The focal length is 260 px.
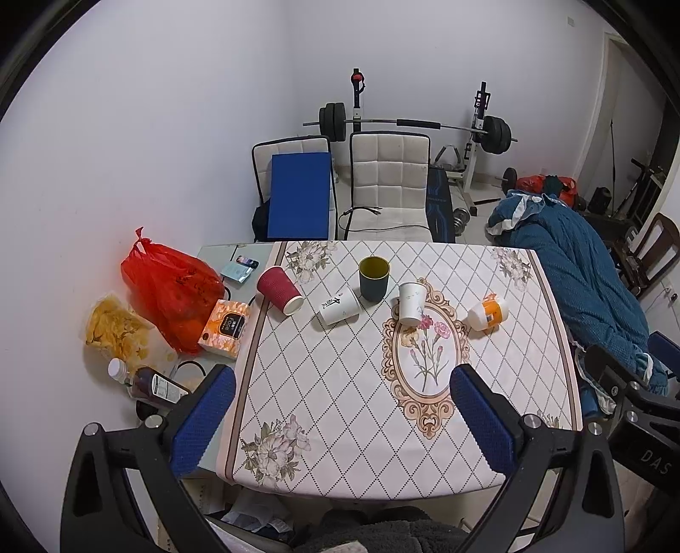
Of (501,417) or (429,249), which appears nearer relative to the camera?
(501,417)

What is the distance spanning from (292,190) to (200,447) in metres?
1.244

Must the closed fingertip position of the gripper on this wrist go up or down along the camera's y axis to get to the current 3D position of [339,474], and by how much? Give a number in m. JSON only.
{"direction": "down", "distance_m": 0.339}

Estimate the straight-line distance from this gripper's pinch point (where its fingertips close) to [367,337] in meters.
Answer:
0.493

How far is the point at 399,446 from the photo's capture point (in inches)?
17.97

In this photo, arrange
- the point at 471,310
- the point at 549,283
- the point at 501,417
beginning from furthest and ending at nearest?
the point at 549,283
the point at 471,310
the point at 501,417

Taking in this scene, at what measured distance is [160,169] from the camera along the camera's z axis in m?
0.584

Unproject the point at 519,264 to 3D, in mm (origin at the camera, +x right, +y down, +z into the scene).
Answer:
(583, -80, 711)

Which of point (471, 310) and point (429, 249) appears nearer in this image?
point (471, 310)

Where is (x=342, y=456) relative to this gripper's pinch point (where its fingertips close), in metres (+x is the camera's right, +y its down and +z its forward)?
(0.001, 0.306, 0.322)

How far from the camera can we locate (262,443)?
1.552 feet

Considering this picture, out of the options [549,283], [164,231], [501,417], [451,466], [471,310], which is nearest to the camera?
[501,417]

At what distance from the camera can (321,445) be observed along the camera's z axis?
18.48 inches

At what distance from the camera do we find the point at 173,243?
70.4 cm

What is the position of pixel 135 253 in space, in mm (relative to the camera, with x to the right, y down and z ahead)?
(-477, -81, 458)

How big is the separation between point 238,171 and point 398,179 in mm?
809

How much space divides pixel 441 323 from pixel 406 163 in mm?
923

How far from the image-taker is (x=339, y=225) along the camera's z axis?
1.361 m

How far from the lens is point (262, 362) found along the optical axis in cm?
59.0

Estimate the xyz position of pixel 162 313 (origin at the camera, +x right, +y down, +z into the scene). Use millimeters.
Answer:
(-448, 61, 539)

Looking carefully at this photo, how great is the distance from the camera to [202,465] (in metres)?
0.434

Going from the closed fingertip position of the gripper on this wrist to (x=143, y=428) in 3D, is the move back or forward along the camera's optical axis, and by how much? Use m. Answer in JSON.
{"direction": "back", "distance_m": 0.068}

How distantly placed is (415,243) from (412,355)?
14.58 inches

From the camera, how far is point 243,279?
732 mm

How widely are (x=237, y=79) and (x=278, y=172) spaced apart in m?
0.545

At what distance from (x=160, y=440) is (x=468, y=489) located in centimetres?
57.9

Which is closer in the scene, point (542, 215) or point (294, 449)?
point (294, 449)
